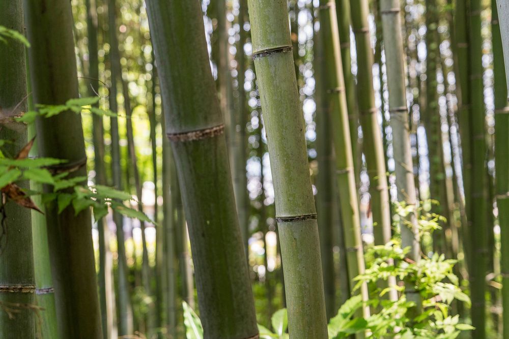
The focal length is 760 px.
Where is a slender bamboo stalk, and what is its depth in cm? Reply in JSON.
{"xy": [325, 180], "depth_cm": 371.5}
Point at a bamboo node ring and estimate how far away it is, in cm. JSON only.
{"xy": [197, 134], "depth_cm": 139.1}
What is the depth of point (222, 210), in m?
1.410
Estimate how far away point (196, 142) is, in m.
1.392
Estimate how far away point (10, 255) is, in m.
1.576
